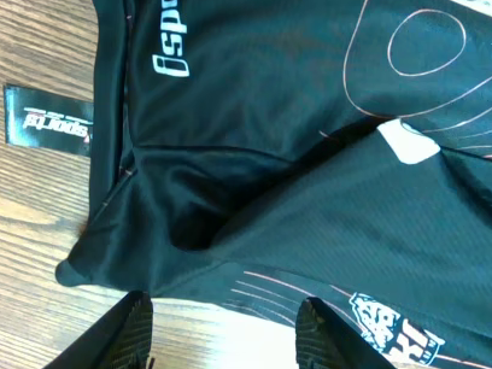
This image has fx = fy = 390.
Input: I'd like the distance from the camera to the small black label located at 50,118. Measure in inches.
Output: around 7.5 inches
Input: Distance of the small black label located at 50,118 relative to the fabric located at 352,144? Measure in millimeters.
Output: around 142 millimeters
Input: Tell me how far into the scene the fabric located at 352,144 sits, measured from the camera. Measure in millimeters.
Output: around 166 millimeters
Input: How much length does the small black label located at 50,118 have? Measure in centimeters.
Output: around 4.4 centimeters
